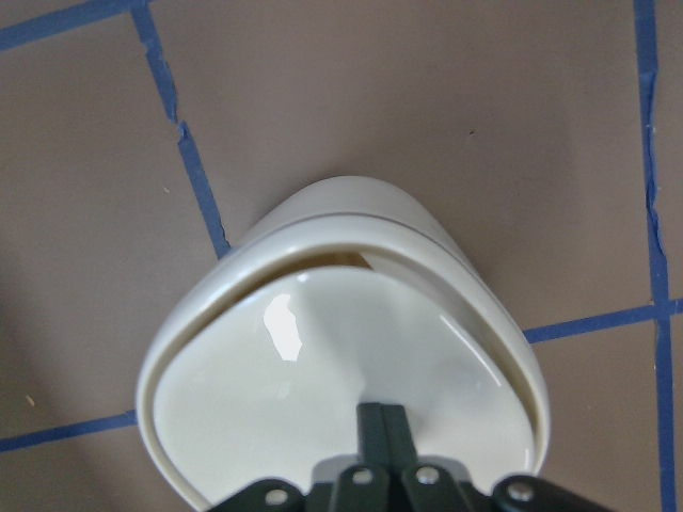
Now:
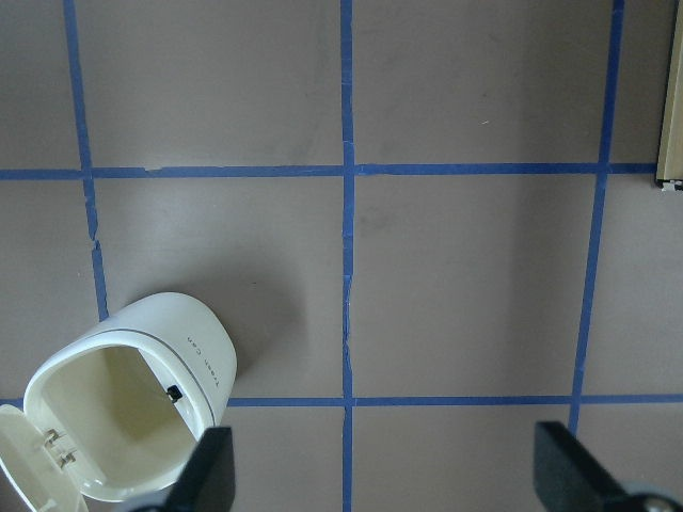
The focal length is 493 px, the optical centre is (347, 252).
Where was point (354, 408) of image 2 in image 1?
[674, 317]
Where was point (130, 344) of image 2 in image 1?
[352, 243]
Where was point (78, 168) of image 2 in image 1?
out of view
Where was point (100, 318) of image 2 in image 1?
[220, 257]
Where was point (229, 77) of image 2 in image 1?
out of view
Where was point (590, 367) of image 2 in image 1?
out of view
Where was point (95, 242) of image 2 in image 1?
[180, 126]
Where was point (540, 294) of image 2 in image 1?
out of view
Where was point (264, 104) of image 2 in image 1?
out of view
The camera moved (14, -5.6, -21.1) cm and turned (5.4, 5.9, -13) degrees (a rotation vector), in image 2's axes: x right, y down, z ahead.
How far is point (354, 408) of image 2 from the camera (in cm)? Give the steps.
In image 1: (674, 317)
Lens distortion: small
Corrected for the turn = (674, 317) rotated by (-5.4, -5.9, 13) degrees = (585, 424)
Shift in x = 585 − 354 = 231 px
Pixels from centre = 585 − 347 = 238 px
Depth = (focal length × move right − pixels from centre × move ahead) ÷ shift = (493 × 14 − 238 × (-21.1)) ÷ 231 = (6902 − (-5021.8)) ÷ 231 = 11923.8 ÷ 231 = 51.6 cm
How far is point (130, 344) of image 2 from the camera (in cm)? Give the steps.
In image 1: (352, 243)
Lens distortion: small
Corrected for the turn = (352, 243) rotated by (-5.4, -5.9, 13) degrees = (298, 285)
Shift in x = 298 − 130 = 168 px
Pixels from centre = 298 − 347 = -49 px
Depth = (focal length × move right − pixels from centre × move ahead) ÷ shift = (493 × 14 − (-49) × (-21.1)) ÷ 168 = (6902 − 1033.9) ÷ 168 = 5868.1 ÷ 168 = 34.9 cm
